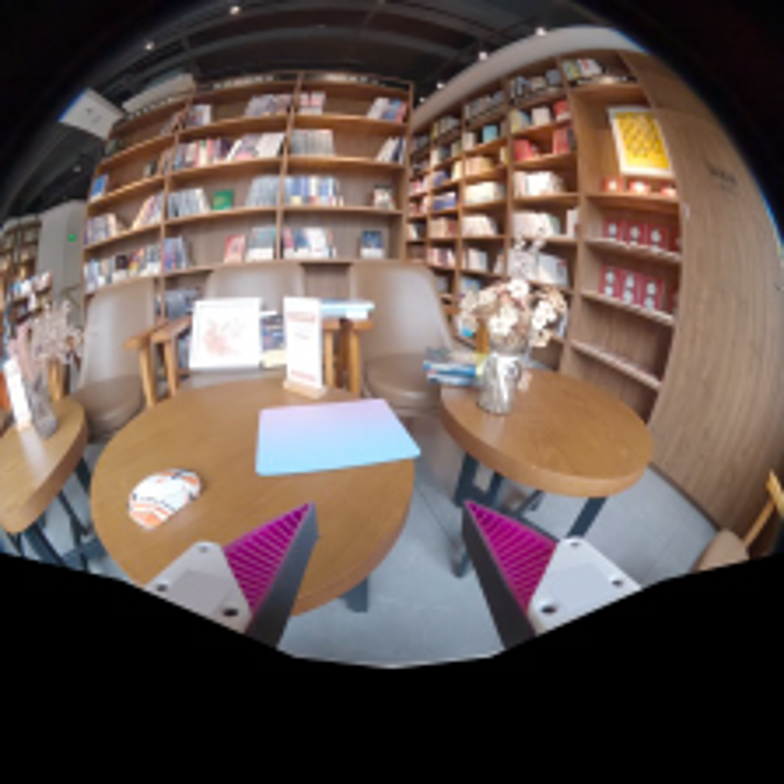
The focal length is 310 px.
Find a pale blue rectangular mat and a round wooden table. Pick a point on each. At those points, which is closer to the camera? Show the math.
Pale blue rectangular mat: pixel (337, 439), depth ≈ 50.9 cm
Round wooden table: pixel (211, 456), depth ≈ 42.7 cm
Depths: 42.7 < 50.9
Closer to the camera: round wooden table
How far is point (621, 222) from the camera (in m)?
1.363
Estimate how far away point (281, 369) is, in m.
1.064
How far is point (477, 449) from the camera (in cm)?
54.8
